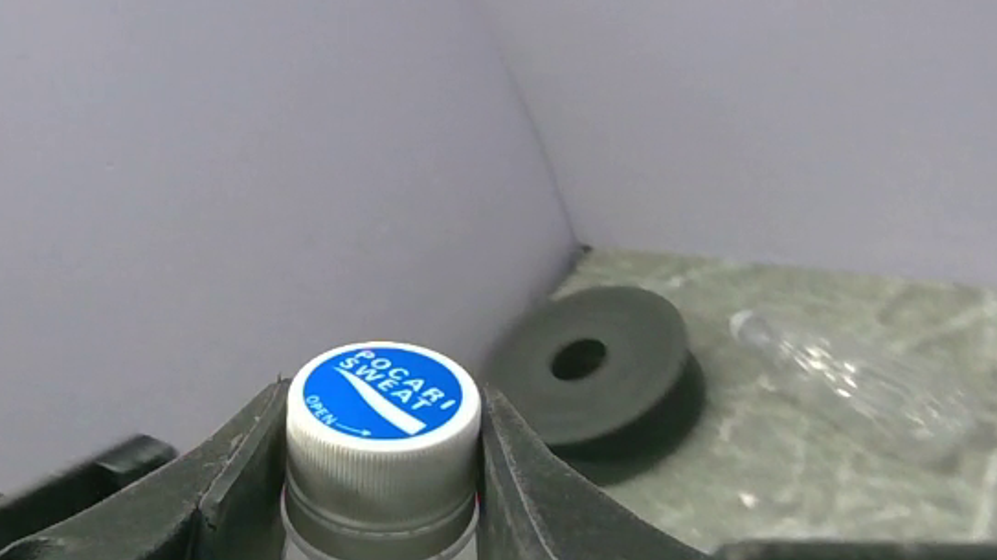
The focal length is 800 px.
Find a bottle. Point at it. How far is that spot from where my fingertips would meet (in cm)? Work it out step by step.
Where the fingertips would meet: pixel (383, 405), depth ≈ 14.9 cm
Bottle: pixel (884, 399), depth ≈ 63.0 cm
Forward = object depth - fingertip depth = 63.0 - 14.9 = 48.1 cm
Right of the fingertips ≈ 38.0 cm
Down from the fingertips ≈ 5.7 cm
Total distance = √(forward² + right² + down²) = √(48.1² + 38.0² + 5.7²) = 61.6 cm
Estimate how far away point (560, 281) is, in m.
0.98
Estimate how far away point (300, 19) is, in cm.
71.7
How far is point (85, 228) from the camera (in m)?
0.62
